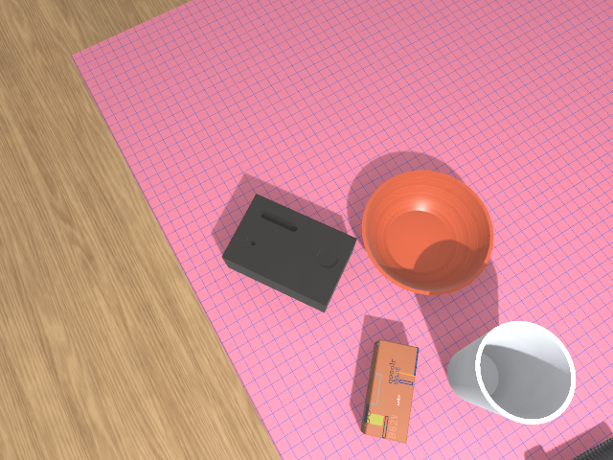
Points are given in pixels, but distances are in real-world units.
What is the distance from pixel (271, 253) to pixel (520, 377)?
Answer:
223mm.
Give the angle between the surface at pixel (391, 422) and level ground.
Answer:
0°.
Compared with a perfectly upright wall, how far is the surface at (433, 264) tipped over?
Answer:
89°.
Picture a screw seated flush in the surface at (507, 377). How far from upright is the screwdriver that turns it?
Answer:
84°.
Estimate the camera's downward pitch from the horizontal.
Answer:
72°.
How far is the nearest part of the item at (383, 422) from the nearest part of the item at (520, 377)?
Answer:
30mm.
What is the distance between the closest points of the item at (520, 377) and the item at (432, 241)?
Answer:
43mm.
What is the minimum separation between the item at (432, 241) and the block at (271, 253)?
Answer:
5mm.
